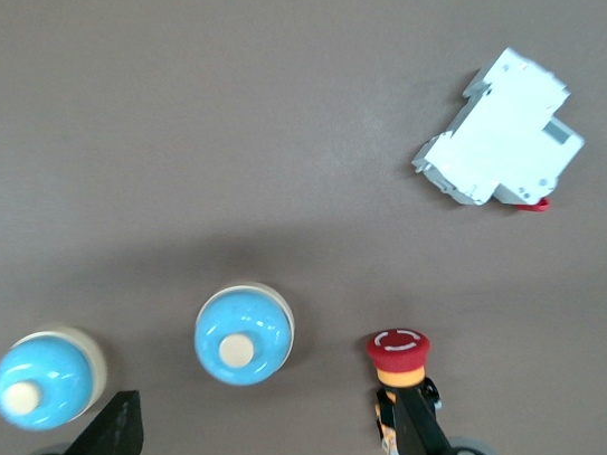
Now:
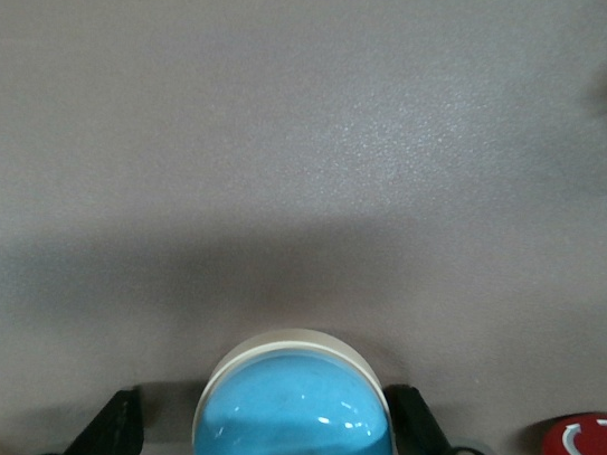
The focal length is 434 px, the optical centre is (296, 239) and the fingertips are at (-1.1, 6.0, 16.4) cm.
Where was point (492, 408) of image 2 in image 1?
[347, 326]
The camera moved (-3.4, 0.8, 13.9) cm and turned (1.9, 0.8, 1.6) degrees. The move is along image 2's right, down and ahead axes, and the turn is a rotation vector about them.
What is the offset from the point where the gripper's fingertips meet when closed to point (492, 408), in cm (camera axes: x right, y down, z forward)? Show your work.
In image 1: (347, 326)
Lens distortion: small
Corrected for the turn = (347, 326) rotated by (-1.9, -0.8, -1.6) degrees = (344, 340)
Parallax in x = 344 - 492 = -148 px
Pixels from centre = 344 - 296 = 48 px
Depth = (focal length · move right - pixels from centre · move ahead) / parallax = (434 · (-3.4) - 48 · 13.9) / (-148) = (-1475.6 - 667.2) / (-148) = -2142.8 / (-148) = 14.5 cm
Right of the camera = (x - centre x) · depth / focal length = (492 - 296) · 14.5 / 434 = 6.5 cm
Down from the camera = (y - centre y) · depth / focal length = (408 - 239) · 14.5 / 434 = 5.6 cm
From the fingertips = (right, down, depth) - fingertips = (6.5, 5.6, 14.5) - (-1.1, 6.0, 16.4) = (7.6, -0.4, -1.9) cm
Between the fingers? no
